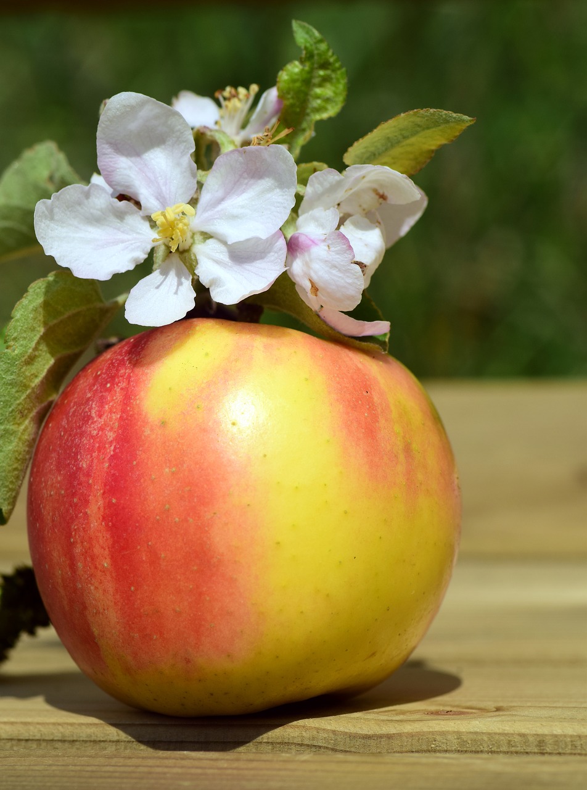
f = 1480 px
Can I get the width of the apple near (240, 518)? Report lengths in inches. No need to be exact.
=> 3 in
How much distance separates the camera from the fuzzy green leaf near (308, 316)? Report lengths in inches. No need to be exact.
=> 10 in
need distance the pink-tinged petal near (147, 151) to the apple near (240, 518)
Report lengths in inches. No need to be exact.
=> 3 in
Depth check: which is nearer the camera, the flower center near (235, 107) or the apple near (240, 518)?
=> The apple
I'd like the distance from the camera to the pink-tinged petal near (147, 151). Report lengths in inches. No need to be exact.
=> 10 in
Is the white flower near (167, 200) small enough across to fit a 4 in opening? Write 1 for yes and 0 for no.
=> 1
